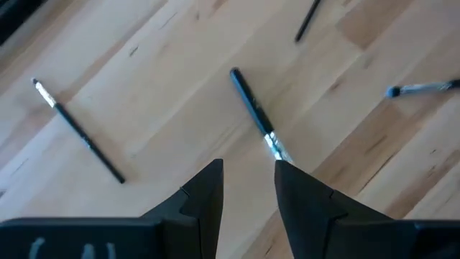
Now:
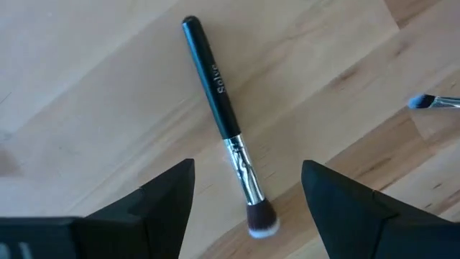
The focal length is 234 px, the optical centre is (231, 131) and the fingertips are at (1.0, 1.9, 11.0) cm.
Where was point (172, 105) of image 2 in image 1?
[228, 122]
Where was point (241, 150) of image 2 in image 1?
[277, 140]
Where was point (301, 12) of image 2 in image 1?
[298, 53]
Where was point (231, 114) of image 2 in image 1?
[267, 119]
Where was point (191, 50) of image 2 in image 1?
[237, 85]
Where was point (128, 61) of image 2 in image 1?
[200, 100]
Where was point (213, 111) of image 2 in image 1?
[255, 119]
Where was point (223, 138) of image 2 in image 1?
[264, 136]
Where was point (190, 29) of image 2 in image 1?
[235, 74]
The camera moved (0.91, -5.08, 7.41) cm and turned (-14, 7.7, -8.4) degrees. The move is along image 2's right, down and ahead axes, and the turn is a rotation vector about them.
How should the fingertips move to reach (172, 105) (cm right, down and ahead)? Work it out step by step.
Match in image 1: (228, 122)
Lens distortion: small
With the camera's turn undone = (228, 122) rotated by (14, -7.7, 8.4) degrees = (201, 60)
Parallax in y = 60 − 105 = -45 px
Pixels from centre = 60 − 131 = -71 px
Depth = (focal length × move down − pixels from centre × move ahead) / parallax = (234 × (-5.08) − (-71) × 7.41) / (-45) = (-1188.72 − (-526.11)) / (-45) = -662.61 / (-45) = 14.7 cm
Right of the camera = (x − centre x) × depth / focal length = (172 − 231) × 14.7 / 234 = -3.7 cm
Down from the camera = (y − centre y) × depth / focal length = (105 − 131) × 14.7 / 234 = -1.6 cm
Offset = (right, down, depth) − fingertips = (-3.7, -1.6, 14.7) − (1.0, 1.9, 11.0) = (-4.7, -3.5, 3.7) cm
Between the fingers? no
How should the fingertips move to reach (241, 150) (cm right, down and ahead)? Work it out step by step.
Match in image 1: (277, 140)
Lens distortion: small
With the camera's turn undone = (277, 140) rotated by (14, -7.7, 8.4) degrees = (248, 87)
Parallax in y = 87 − 150 = -63 px
Pixels from centre = 87 − 131 = -44 px
Depth = (focal length × move down − pixels from centre × move ahead) / parallax = (234 × (-5.08) − (-44) × 7.41) / (-63) = (-1188.72 − (-326.04)) / (-63) = -862.68 / (-63) = 13.7 cm
Right of the camera = (x − centre x) × depth / focal length = (241 − 231) × 13.7 / 234 = 0.6 cm
Down from the camera = (y − centre y) × depth / focal length = (150 − 131) × 13.7 / 234 = 1.1 cm
Offset = (right, down, depth) − fingertips = (0.6, 1.1, 13.7) − (1.0, 1.9, 11.0) = (-0.4, -0.8, 2.7) cm
Between the fingers? no
